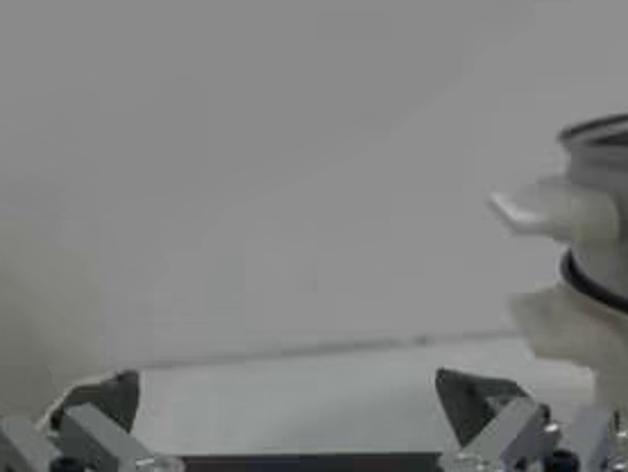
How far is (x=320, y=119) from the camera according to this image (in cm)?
71.5

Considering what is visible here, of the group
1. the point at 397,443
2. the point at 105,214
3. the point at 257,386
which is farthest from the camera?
the point at 105,214

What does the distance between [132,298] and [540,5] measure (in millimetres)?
482

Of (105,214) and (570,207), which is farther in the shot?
(105,214)

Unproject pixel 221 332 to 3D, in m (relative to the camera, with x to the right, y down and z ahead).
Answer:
(-0.096, 0.097, 0.756)

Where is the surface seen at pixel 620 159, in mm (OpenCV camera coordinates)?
(130, -33, 329)

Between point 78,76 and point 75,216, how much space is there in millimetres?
140

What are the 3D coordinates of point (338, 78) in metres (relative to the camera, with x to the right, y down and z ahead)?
(0.022, -0.150, 0.707)

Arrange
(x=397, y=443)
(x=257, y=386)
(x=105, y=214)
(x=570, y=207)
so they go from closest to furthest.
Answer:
(x=570, y=207) → (x=397, y=443) → (x=257, y=386) → (x=105, y=214)

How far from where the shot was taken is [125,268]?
2.444 ft

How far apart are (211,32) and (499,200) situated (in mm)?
409

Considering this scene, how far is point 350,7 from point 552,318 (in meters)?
0.413

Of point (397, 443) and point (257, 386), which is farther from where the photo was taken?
point (257, 386)

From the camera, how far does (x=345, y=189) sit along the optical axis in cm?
72.7

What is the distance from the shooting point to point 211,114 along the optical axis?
0.715m

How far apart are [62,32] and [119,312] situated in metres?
0.284

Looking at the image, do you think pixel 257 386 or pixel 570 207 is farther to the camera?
pixel 257 386

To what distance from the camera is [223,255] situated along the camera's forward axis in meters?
0.741

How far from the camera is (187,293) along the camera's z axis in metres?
0.749

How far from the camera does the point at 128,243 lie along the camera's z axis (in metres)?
0.740

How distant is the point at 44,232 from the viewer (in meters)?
0.739

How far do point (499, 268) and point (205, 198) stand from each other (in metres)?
0.295

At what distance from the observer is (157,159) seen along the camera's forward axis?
2.374ft
